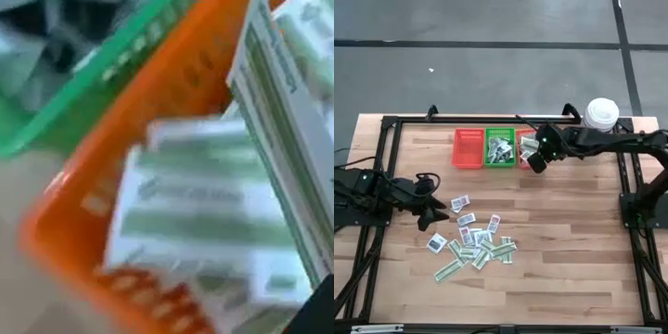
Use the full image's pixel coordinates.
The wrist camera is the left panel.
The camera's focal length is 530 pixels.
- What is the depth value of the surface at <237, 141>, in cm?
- About 15.5 cm.
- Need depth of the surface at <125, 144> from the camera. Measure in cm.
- About 16.3 cm.
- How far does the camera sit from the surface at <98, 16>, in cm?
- About 20.9 cm.
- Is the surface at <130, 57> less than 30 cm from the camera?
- Yep.
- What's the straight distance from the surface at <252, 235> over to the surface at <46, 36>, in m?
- About 0.112 m.
